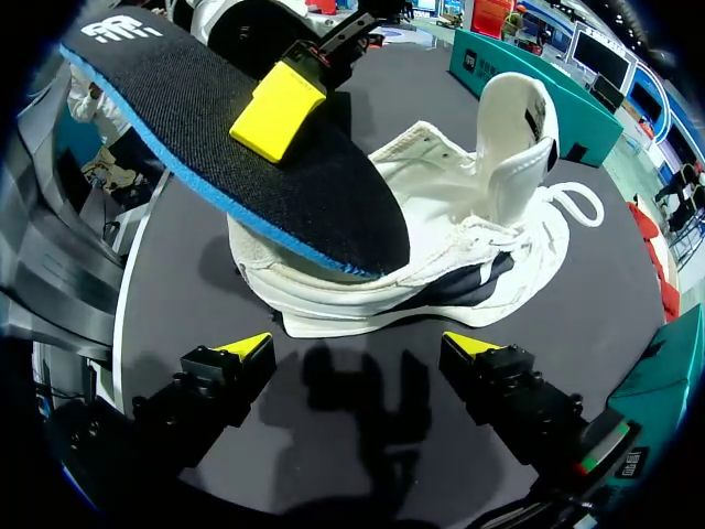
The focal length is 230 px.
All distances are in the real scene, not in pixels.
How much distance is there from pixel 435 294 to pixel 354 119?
0.994ft

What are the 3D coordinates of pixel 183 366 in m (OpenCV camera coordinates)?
(-0.061, 0.039, 0.057)

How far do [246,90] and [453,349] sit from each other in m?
0.151

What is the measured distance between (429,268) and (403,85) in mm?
463

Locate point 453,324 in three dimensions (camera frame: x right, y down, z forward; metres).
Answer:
(0.080, 0.060, 0.179)

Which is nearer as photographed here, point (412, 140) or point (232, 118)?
point (232, 118)

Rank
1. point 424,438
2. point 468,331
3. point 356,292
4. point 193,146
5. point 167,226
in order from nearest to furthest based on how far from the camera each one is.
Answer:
1. point 193,146
2. point 356,292
3. point 424,438
4. point 468,331
5. point 167,226

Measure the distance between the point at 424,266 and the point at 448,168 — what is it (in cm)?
7.2

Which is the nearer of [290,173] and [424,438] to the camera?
[290,173]

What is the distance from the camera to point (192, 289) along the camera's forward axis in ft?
0.662

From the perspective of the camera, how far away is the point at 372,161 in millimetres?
133

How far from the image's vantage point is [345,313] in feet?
0.426

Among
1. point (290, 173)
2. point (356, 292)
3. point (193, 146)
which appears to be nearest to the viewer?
point (193, 146)

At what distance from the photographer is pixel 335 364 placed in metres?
0.170

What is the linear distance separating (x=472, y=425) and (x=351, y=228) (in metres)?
0.186

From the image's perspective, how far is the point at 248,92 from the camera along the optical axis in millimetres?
72

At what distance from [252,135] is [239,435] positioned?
221mm

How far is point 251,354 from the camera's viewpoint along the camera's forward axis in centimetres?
8.3

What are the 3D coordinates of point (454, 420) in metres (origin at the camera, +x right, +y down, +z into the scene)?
(0.078, 0.134, 0.141)

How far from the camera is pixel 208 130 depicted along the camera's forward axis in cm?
5.4

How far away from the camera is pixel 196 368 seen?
0.058m

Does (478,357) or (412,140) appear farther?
(412,140)

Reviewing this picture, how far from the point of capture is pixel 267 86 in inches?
2.55
